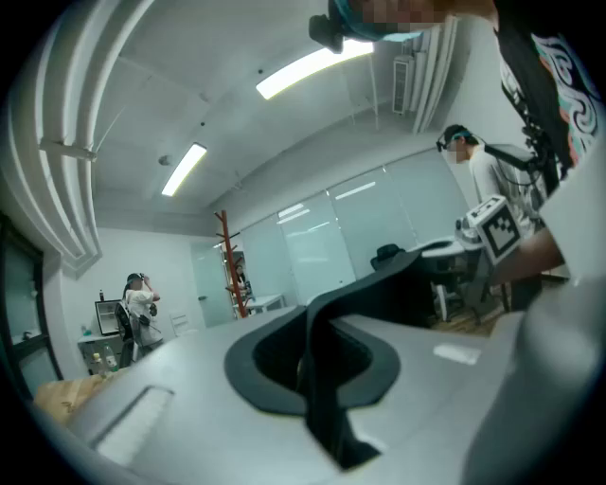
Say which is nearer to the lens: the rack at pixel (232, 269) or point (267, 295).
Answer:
The rack at pixel (232, 269).
